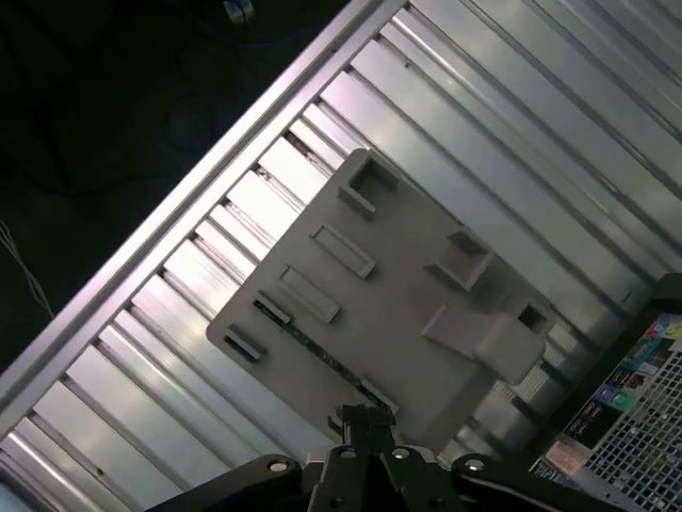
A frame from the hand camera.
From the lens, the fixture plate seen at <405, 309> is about 35.3cm away.
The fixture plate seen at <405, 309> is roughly 21.7cm across.
